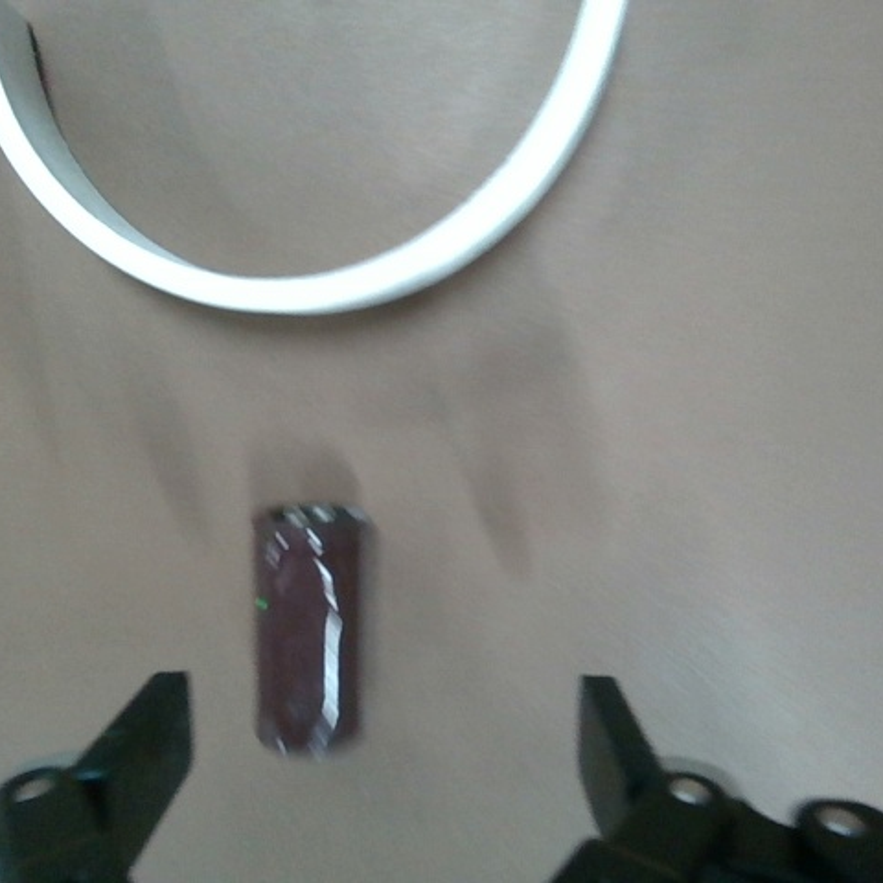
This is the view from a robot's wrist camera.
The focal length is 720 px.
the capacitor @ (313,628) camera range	18.3 centimeters
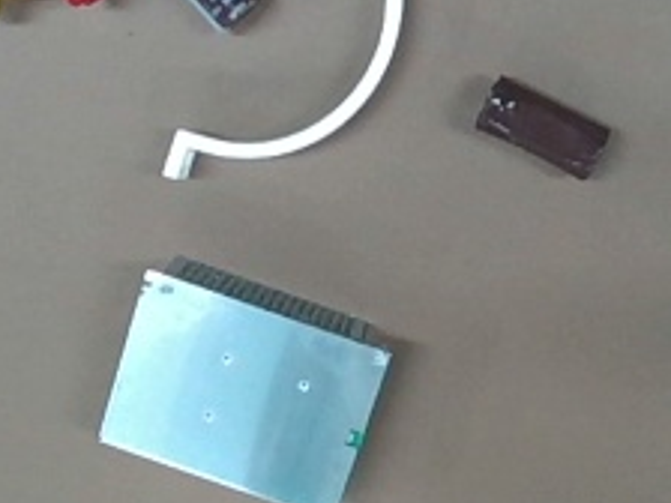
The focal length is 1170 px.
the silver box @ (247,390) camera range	59.2 centimeters
